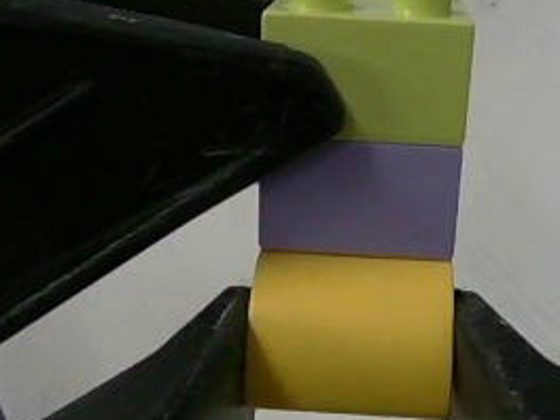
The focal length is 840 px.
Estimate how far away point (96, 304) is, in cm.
55.4
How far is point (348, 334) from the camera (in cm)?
12.7
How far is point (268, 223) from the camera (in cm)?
13.5
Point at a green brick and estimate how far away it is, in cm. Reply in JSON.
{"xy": [395, 49], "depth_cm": 12.6}
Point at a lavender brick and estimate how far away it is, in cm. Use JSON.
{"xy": [359, 198], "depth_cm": 13.3}
